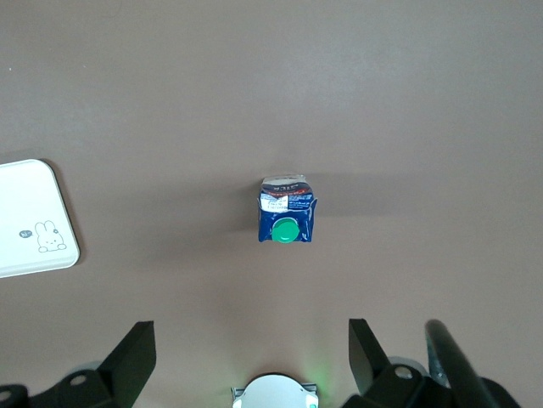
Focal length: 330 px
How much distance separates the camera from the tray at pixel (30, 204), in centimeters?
63.3cm.
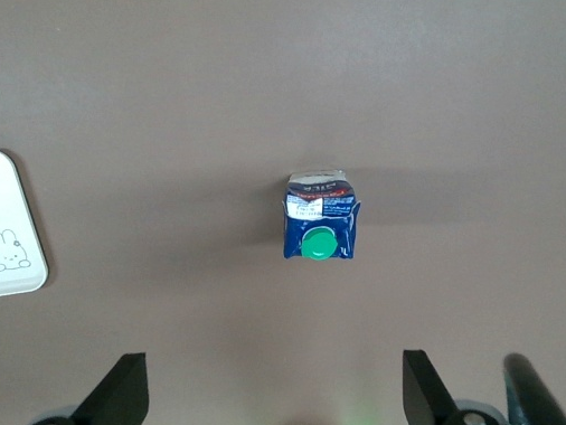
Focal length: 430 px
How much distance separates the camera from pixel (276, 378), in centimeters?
69.5cm.
